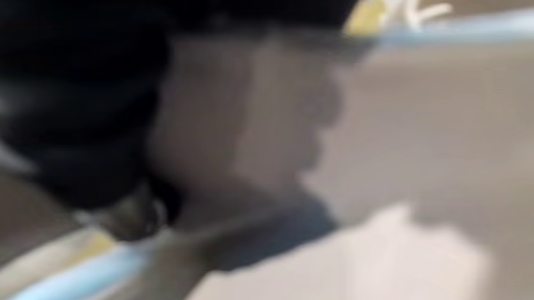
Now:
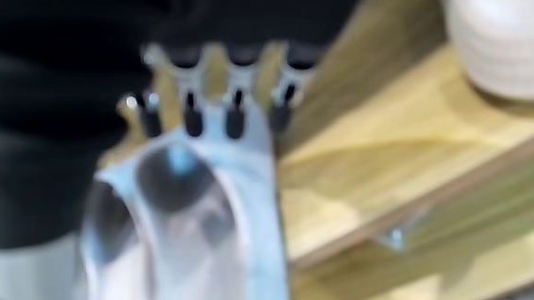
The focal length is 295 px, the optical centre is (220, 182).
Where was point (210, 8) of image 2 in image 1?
moved
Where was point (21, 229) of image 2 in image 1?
on the gripper
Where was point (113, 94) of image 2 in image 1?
on the gripper
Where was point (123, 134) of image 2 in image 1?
on the gripper
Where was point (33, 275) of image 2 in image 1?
moved
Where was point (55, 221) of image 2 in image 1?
on the gripper
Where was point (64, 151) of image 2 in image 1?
on the gripper
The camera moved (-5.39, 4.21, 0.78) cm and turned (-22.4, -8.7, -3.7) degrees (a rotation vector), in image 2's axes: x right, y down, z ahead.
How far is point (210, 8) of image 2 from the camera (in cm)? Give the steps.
In image 1: it moved, so can't triangulate
Estimated depth ~ 6.5 cm
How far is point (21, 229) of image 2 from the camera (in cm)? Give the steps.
In image 1: it moves with the camera, so can't triangulate
Estimated depth ~ 7.3 cm
